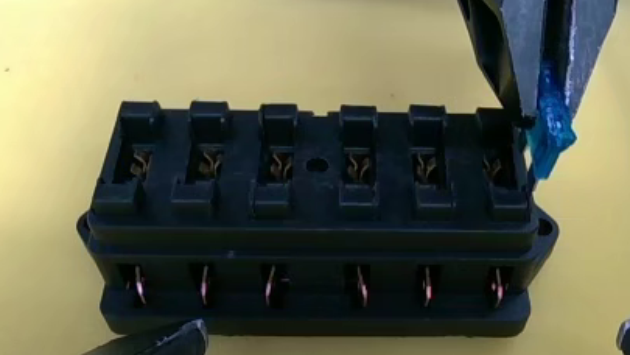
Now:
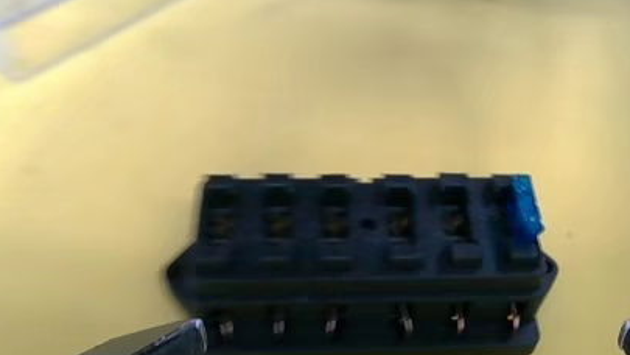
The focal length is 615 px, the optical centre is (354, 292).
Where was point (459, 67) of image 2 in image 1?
[432, 0]
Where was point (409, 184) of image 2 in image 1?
[373, 118]
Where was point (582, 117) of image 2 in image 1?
hidden
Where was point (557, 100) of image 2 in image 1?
hidden
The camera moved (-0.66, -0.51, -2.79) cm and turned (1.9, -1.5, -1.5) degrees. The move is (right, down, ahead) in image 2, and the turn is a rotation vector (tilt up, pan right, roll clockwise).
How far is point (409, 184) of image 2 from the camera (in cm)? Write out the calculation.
Match in image 1: (373, 118)
Lens distortion: small
With the camera's turn undone = (373, 118) rotated by (-1.9, 1.5, 1.5) degrees = (393, 140)
Disparity in y = 140 - 184 = -44 px
Pixels from centre = 140 - 292 = -152 px
Depth = (focal length * move down - pixels from centre * move ahead) / disparity = (615 * (-0.51) - (-152) * (-2.79)) / (-44) = (-313.65 - 424.08) / (-44) = -737.73 / (-44) = 16.8 cm
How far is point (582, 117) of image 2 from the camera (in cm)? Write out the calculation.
Match in image 1: hidden, so can't triangulate
Depth ≈ 23.3 cm
